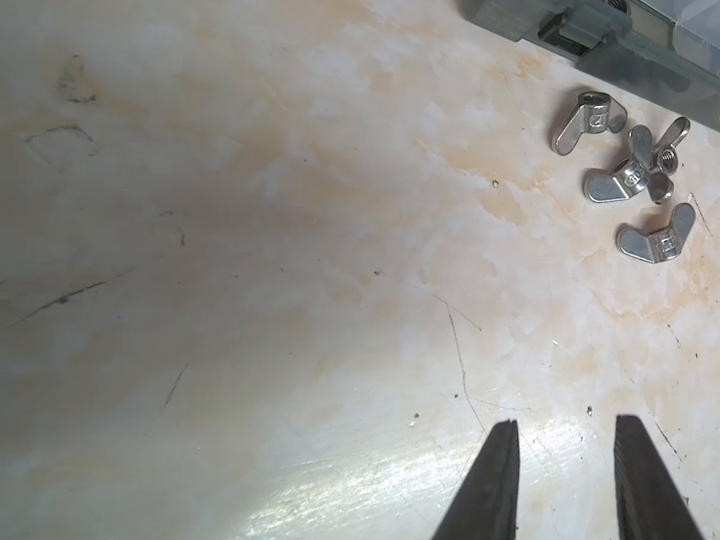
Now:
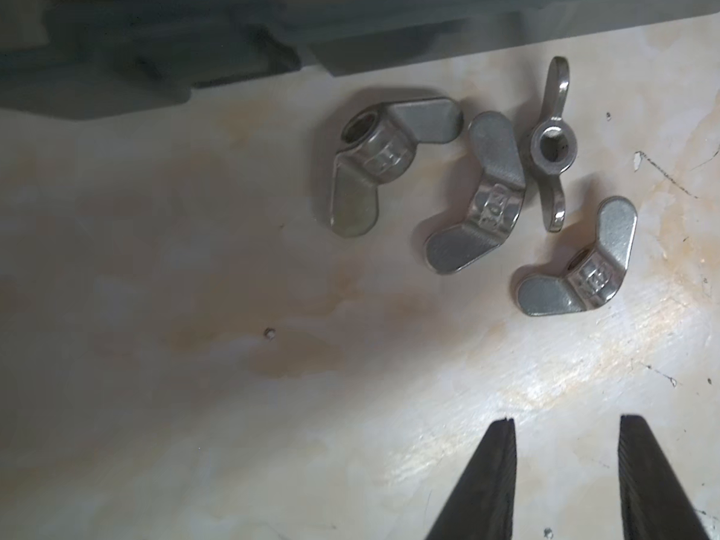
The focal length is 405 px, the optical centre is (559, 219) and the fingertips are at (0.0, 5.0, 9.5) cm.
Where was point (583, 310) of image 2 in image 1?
[652, 262]
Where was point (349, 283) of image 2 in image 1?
[542, 179]
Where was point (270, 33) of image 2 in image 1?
[615, 34]
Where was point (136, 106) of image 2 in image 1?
[498, 30]
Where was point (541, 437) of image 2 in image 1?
[604, 337]
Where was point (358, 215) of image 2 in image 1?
[569, 143]
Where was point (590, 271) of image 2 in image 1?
[664, 238]
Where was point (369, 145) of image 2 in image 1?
[600, 108]
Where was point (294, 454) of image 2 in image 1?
[478, 265]
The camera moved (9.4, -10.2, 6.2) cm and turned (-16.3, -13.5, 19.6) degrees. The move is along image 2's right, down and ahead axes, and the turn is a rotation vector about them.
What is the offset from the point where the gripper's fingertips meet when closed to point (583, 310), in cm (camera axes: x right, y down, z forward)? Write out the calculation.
Match in image 1: (652, 262)
Lens distortion: small
Without the rotation = (652, 262) rotated by (16.3, 13.5, -19.6) degrees = (752, 91)
Disparity in y = 91 - 310 = -219 px
Pixels from centre = 91 - 219 = -128 px
Depth = (focal length * move down - pixels from centre * move ahead) / disparity = (405 * (-10.2) - (-128) * 6.2) / (-219) = (-4131 - (-793.6)) / (-219) = -3337.4 / (-219) = 15.2 cm
Right of the camera ≈ 0.9 cm
Down from the camera ≈ 3.2 cm
From the fingertips = (right, down, depth) - fingertips = (0.9, 3.2, 15.2) - (0.0, 5.0, 9.5) = (0.9, -1.8, 5.7) cm
Would the fingertips close on that exact spot? no
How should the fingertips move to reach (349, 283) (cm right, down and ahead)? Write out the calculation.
Match in image 1: (542, 179)
Lens distortion: small
Without the rotation = (542, 179) rotated by (16.3, 13.5, -19.6) degrees = (605, 48)
Disparity in x = 605 - 349 = 256 px
Pixels from centre = 605 - 559 = 46 px
Depth = (focal length * move right - pixels from centre * move ahead) / disparity = (405 * 9.4 - 46 * 6.2) / 256 = (3807 - 285.2) / 256 = 3521.8 / 256 = 13.8 cm
Right of the camera ≈ -7.2 cm
Down from the camera ≈ 2.0 cm
From the fingertips = (right, down, depth) - fingertips = (-7.2, 2.0, 13.8) - (0.0, 5.0, 9.5) = (-7.2, -3.0, 4.3) cm
Would the fingertips close on that exact spot? no
